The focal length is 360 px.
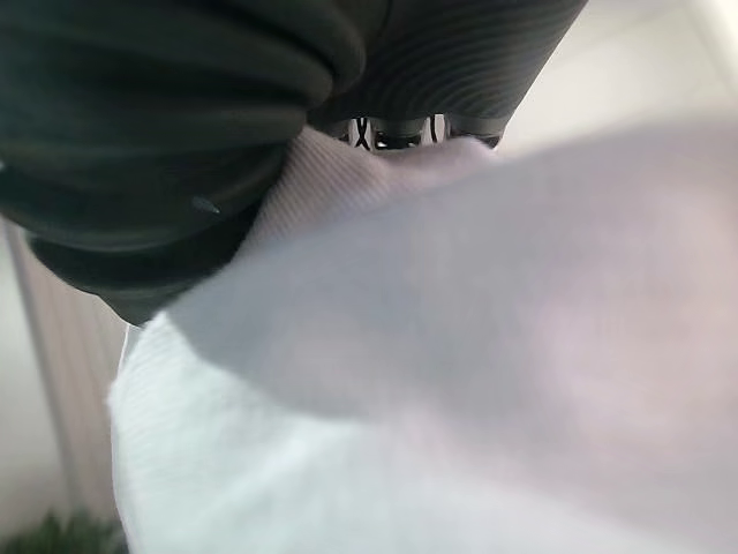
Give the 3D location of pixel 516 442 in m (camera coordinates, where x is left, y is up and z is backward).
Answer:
(-0.026, -0.024, -0.058)

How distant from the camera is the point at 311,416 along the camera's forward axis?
55mm

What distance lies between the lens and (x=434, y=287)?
6.7 cm

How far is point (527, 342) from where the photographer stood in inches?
2.49

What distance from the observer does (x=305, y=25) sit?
0.055m

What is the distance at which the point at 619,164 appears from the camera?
0.083 m

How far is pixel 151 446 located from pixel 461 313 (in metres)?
0.052

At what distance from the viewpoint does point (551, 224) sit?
0.261ft

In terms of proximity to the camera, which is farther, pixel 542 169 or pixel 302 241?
pixel 542 169

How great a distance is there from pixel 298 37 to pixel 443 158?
31mm

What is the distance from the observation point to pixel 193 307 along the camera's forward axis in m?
0.076

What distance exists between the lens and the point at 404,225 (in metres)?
0.068

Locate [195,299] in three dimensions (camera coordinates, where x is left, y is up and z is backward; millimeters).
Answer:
(36, -2, -84)

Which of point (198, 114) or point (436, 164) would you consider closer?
point (198, 114)

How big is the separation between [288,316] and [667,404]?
65 millimetres

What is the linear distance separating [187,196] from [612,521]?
85 mm

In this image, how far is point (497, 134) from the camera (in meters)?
0.072

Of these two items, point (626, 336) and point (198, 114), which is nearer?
point (198, 114)

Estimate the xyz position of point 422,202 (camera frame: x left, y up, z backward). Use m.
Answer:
(-0.013, 0.017, -0.068)

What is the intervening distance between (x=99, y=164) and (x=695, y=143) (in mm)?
126

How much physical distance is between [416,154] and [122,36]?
46 mm
